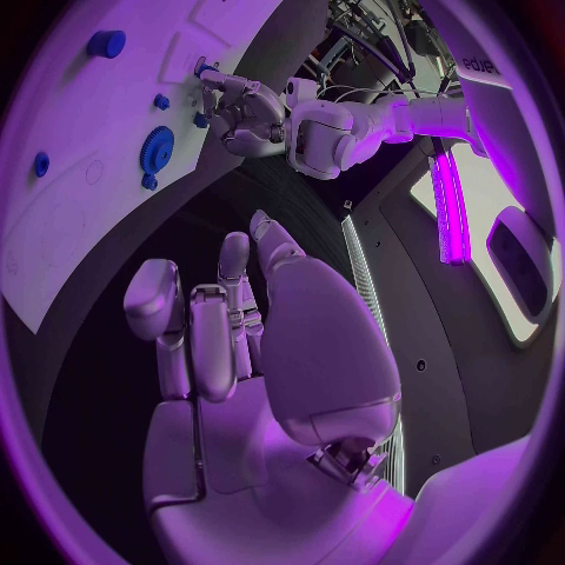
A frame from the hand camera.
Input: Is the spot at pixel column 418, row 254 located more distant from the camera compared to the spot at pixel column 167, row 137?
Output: Yes.
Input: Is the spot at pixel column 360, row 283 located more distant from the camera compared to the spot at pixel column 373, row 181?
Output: No.
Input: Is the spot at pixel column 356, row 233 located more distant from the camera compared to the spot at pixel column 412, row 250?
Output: Yes.
